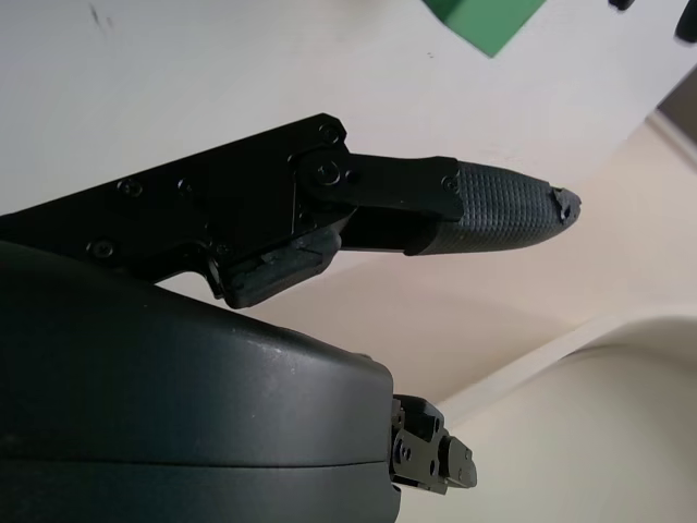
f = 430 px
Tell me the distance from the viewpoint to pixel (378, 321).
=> Approximately 594 mm.
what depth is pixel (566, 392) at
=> Approximately 671 mm.
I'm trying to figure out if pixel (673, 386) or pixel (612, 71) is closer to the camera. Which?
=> Pixel (612, 71).
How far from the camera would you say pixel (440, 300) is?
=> Approximately 626 mm.
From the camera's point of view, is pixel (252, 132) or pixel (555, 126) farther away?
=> Pixel (555, 126).
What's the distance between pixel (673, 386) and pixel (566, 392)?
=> Approximately 200 mm.
